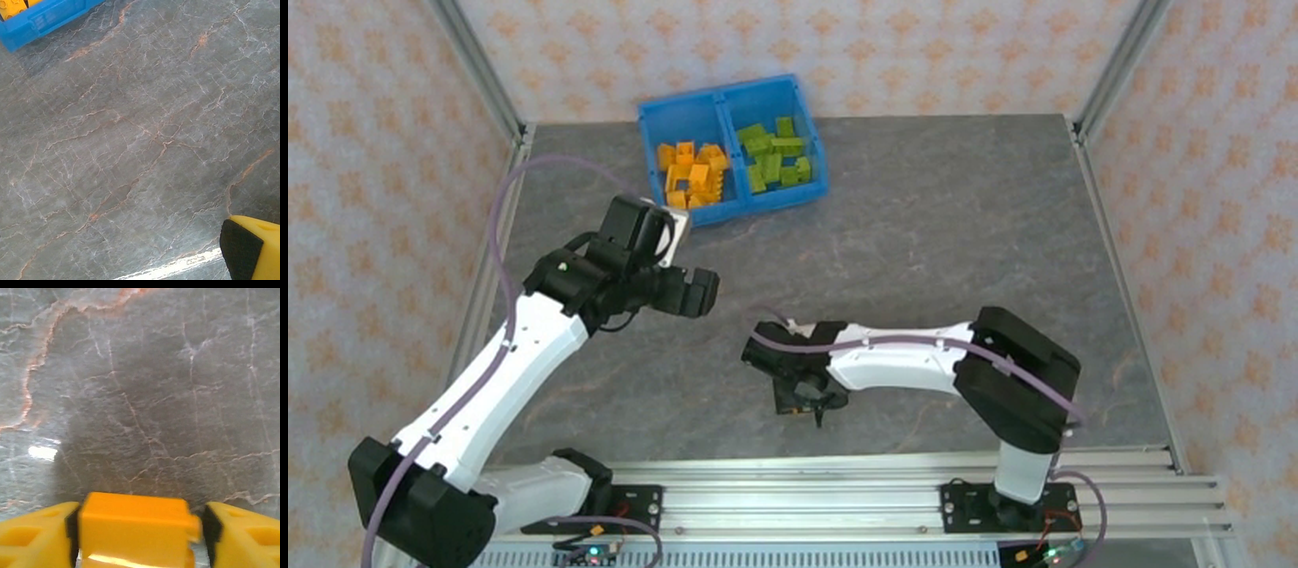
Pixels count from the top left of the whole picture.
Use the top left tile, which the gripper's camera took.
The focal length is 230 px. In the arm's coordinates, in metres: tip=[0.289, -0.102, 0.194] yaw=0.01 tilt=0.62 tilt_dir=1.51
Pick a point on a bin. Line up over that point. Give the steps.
Bin: at (39, 23)
Spot straight below the gripper: (104, 194)
Error right in the picture ≈ -0.074 m
Error up in the picture ≈ 0.196 m
Picture right, in the arm's axes = (cos(yaw), sin(yaw)) = (cos(0.01), sin(0.01)) = (1.000, 0.010)
Picture up, in the arm's axes = (-sin(yaw), cos(yaw)) = (-0.010, 1.000)
Move = error right * picture right + error up * picture up = -0.074 * (1.000, 0.010) + 0.196 * (-0.010, 1.000) = (-0.076, 0.195) m
New position = tip + move = (0.289, -0.102) + (-0.076, 0.195) = (0.213, 0.093) m
Distance to move = sqrt((-0.076)^2 + 0.195^2) = 0.209 m
Lined up before the move (within 0.02 m)? 0.209 >= 0.02, so no
